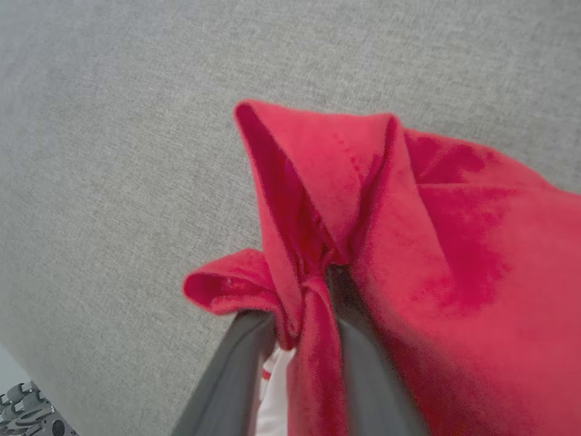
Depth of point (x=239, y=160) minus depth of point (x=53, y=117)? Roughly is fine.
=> -54 mm
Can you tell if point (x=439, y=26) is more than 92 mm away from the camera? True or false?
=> true
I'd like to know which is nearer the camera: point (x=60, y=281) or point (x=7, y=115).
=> point (x=60, y=281)
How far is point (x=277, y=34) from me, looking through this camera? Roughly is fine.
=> 158 mm
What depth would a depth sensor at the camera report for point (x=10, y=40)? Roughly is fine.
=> 254 mm
